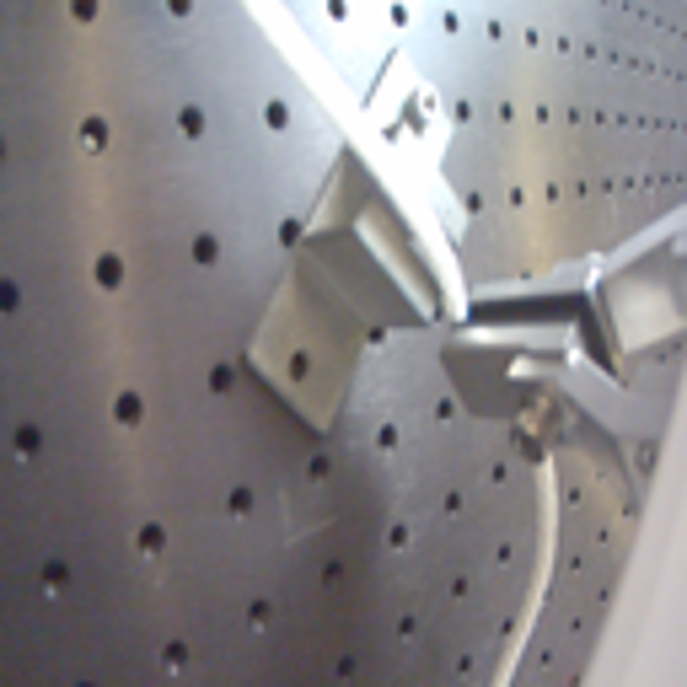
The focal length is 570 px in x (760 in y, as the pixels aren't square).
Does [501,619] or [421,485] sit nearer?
[421,485]

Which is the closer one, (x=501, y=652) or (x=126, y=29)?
(x=126, y=29)

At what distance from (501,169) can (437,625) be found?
12.5cm

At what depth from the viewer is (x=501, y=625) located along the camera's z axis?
205mm

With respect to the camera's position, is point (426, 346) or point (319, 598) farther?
point (426, 346)

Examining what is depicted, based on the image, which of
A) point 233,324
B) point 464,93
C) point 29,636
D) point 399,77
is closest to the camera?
point 29,636

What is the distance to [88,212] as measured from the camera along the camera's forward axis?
118mm

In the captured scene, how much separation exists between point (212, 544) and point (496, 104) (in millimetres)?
150

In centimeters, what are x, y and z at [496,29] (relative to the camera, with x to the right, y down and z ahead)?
(5.8, -9.3, 20.2)

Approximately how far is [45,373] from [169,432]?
32mm

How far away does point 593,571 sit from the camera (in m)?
0.245

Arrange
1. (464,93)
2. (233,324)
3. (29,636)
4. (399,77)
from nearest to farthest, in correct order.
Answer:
(29,636)
(233,324)
(399,77)
(464,93)

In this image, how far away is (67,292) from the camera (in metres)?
0.116

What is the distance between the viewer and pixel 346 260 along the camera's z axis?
13.9 cm

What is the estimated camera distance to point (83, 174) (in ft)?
0.384

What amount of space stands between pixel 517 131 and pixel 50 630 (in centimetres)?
19.7

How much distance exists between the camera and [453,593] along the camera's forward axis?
0.635 ft

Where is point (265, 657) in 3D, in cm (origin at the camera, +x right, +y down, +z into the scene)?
(-2.3, 6.4, 14.6)

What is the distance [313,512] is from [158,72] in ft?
0.318

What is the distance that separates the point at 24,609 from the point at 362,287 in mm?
102

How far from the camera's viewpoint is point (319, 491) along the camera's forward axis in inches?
6.12

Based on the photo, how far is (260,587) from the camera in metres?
0.145

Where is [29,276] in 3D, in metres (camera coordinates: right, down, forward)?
(-0.070, -0.012, 0.111)
